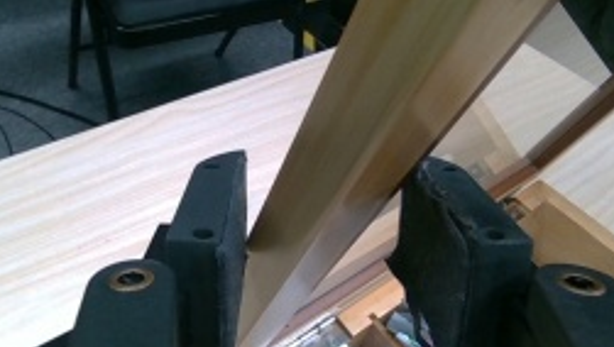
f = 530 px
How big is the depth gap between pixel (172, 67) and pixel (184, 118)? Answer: 108.6 cm
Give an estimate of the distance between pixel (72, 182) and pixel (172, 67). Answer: 121.1 cm
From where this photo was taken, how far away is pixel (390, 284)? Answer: 24.8 cm
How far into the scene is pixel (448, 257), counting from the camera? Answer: 8.4 cm
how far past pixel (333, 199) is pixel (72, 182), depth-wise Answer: 26.6 cm
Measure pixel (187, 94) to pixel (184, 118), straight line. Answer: 106.4 cm
